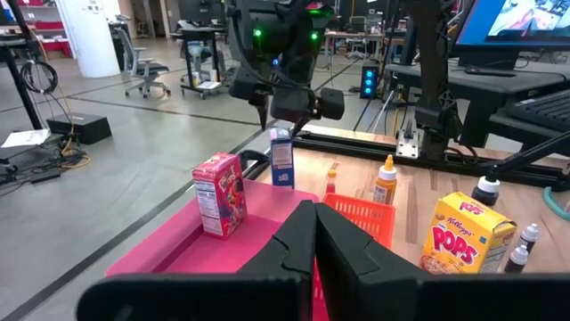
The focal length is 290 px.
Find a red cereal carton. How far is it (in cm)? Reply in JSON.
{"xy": [218, 178], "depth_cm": 41.8}
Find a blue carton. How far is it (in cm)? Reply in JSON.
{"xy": [281, 142], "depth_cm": 52.4}
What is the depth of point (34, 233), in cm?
171.9
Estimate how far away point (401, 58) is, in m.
1.121
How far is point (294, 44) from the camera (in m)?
0.394
